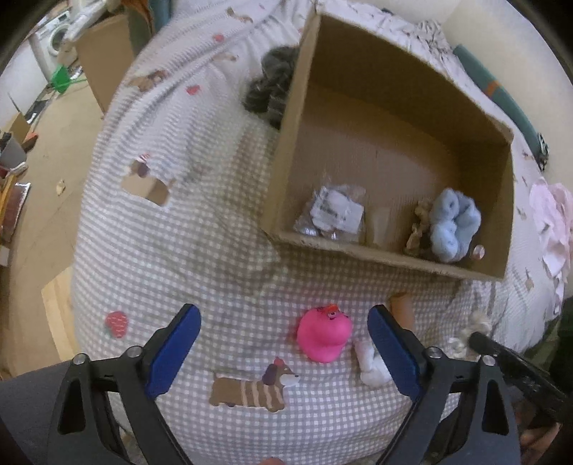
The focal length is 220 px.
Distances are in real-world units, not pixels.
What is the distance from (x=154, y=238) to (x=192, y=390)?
136 mm

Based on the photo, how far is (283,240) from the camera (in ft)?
0.384

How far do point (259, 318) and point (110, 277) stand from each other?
144 millimetres

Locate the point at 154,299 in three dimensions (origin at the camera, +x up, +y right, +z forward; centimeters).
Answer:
(-4.8, -11.1, 16.2)

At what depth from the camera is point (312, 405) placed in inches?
6.10

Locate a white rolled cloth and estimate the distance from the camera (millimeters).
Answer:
(371,365), 166 millimeters

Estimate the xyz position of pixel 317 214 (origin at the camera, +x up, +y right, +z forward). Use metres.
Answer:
(0.027, 0.032, 0.207)

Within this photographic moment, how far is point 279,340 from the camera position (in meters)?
0.174

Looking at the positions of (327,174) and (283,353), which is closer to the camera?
(283,353)

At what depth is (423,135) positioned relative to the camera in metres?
0.233

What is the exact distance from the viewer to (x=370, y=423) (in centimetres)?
15.2

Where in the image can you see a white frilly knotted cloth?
[466,336]

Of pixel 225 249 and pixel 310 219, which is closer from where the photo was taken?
pixel 225 249

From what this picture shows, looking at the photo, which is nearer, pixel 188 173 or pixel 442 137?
pixel 188 173

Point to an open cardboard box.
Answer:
(287, 143)

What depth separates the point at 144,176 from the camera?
7.32 inches

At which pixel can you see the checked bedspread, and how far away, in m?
(222, 250), 0.176 m

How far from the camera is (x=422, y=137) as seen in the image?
9.16 inches

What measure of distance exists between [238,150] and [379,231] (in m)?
0.173

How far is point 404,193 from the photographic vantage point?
0.232 metres

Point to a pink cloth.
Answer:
(552, 222)

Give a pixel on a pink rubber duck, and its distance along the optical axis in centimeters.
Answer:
[324, 338], 15.6 centimeters

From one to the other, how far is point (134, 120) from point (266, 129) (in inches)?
6.89
